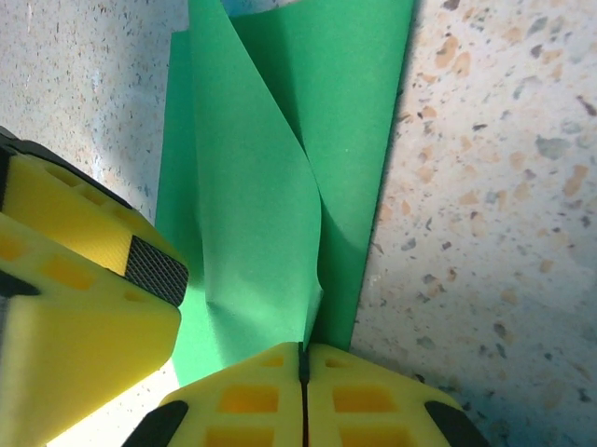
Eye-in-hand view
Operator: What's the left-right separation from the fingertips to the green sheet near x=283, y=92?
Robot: 0.006 m to the left
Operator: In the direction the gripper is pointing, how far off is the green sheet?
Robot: 0.031 m
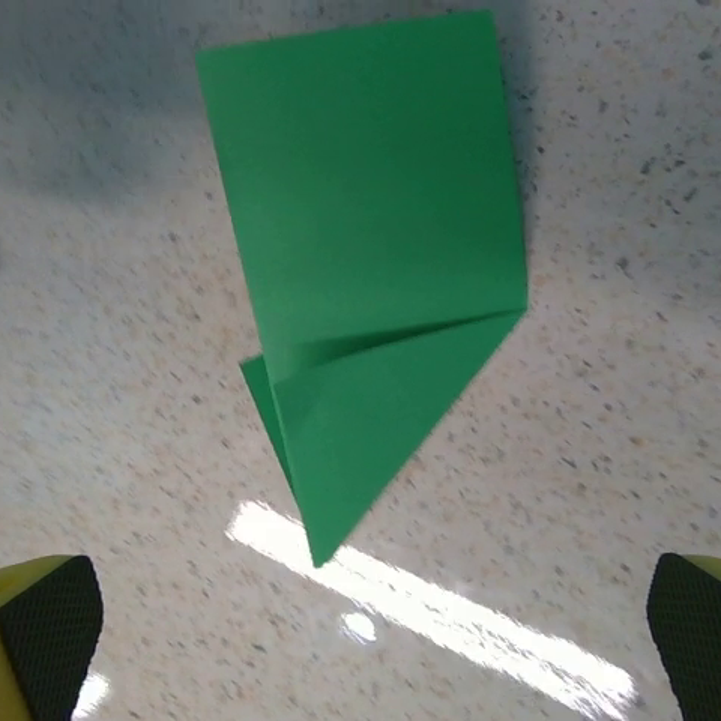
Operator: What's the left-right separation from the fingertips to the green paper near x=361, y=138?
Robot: 0.003 m to the left
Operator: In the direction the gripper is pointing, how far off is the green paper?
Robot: 0.132 m
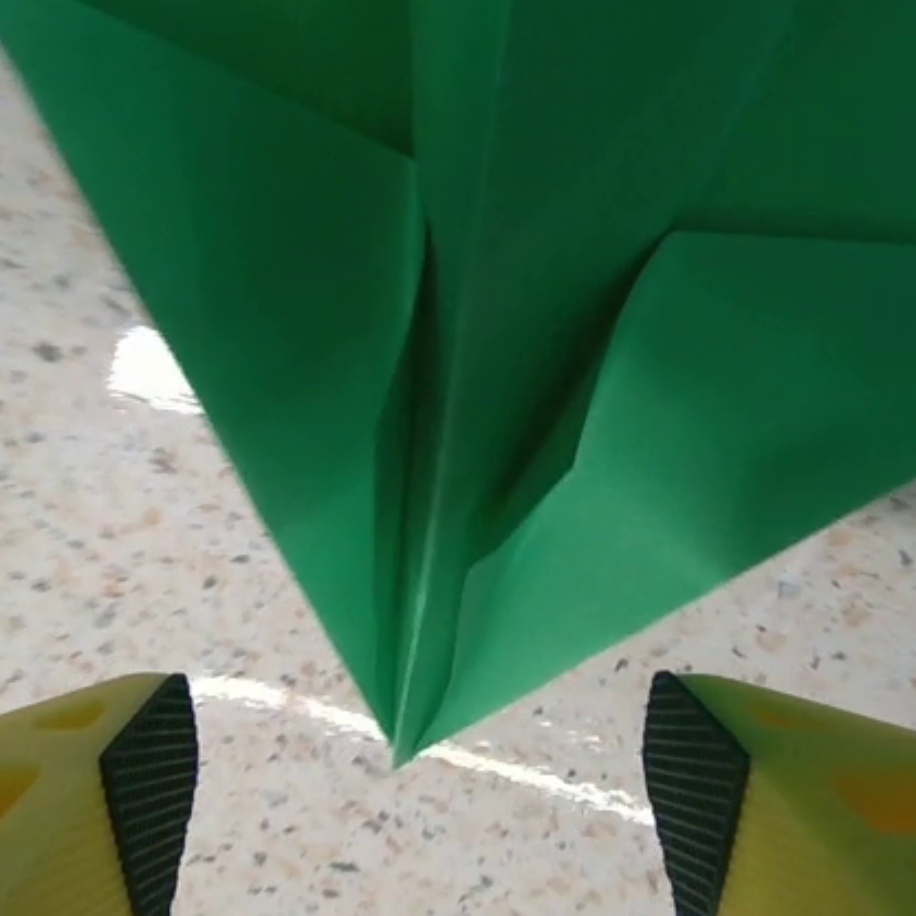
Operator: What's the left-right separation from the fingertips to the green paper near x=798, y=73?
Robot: 0.040 m to the right
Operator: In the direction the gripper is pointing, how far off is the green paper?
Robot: 0.030 m
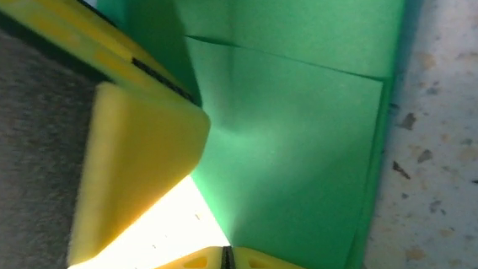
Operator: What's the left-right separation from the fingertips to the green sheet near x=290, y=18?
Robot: 0.012 m to the right
